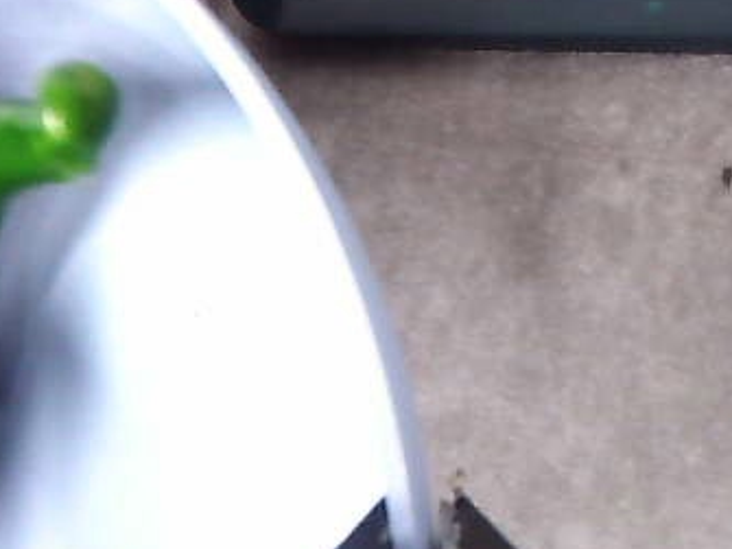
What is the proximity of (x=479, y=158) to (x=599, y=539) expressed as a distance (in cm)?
9.6

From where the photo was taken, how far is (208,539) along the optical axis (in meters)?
0.160

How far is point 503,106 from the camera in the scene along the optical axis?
0.243 m

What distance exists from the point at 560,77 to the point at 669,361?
0.239ft

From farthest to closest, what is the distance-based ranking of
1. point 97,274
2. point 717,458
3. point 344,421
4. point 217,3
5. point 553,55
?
point 217,3 > point 553,55 > point 717,458 > point 97,274 > point 344,421

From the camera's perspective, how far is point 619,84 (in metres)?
0.228

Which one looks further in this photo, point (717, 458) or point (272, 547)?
point (717, 458)

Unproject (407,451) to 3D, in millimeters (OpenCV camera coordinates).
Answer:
(4, 19, 106)

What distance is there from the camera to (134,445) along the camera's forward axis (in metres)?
0.170

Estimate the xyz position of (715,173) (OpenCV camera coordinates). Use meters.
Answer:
(0.077, -0.022, 0.214)

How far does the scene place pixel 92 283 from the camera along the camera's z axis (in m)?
0.173

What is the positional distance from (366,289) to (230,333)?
5.1cm

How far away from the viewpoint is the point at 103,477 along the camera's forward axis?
0.573ft

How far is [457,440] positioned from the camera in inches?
9.47

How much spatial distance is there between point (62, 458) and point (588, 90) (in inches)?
5.57

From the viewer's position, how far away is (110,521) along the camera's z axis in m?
0.174

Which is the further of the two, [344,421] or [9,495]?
[9,495]

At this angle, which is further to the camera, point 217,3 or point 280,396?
point 217,3

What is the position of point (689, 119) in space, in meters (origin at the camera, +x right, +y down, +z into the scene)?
(0.072, -0.035, 0.218)

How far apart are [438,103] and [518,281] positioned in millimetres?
52

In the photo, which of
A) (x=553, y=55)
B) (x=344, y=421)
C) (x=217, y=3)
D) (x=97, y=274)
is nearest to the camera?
(x=344, y=421)

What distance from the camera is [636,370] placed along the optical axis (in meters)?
0.218

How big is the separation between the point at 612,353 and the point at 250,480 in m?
0.102
